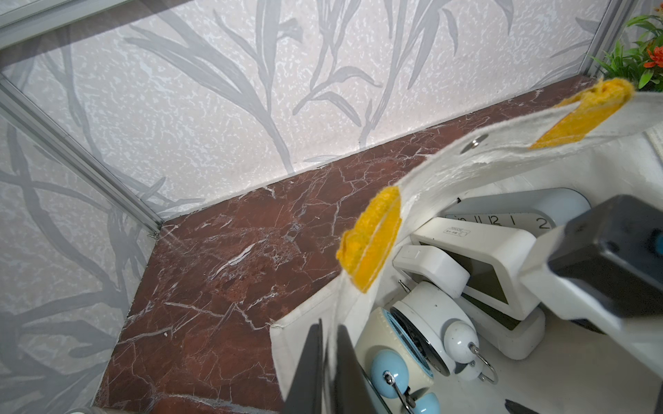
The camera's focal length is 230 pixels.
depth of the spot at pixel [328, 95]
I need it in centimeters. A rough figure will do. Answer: The spot at pixel [328, 95] sits about 53 centimeters away.
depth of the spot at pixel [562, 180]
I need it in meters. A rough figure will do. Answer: Looks like 0.21 meters.
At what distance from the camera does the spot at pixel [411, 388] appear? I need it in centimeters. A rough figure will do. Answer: 21 centimeters, roughly.
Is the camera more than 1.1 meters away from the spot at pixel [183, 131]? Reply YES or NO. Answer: NO.
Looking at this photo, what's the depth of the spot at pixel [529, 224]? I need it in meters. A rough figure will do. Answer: 0.22 meters from the camera.
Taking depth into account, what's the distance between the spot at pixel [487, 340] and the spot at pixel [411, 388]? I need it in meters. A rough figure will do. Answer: Around 0.11 meters, point to point.
